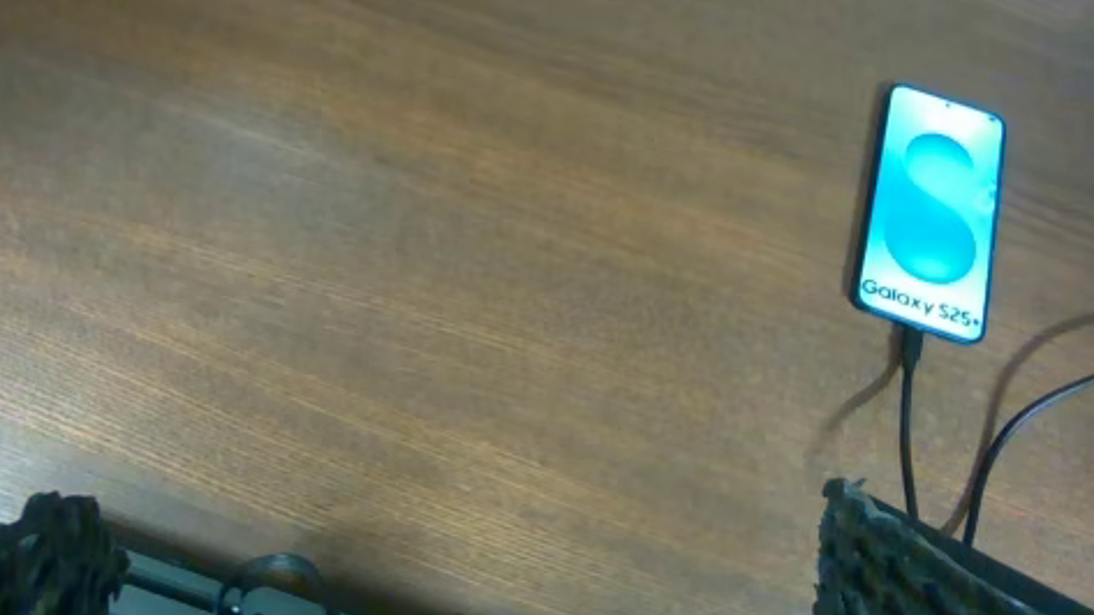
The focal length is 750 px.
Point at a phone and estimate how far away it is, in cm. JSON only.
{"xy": [924, 267], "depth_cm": 43.0}
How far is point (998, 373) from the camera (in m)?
0.421
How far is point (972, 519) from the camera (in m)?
0.393
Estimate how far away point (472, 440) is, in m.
0.382
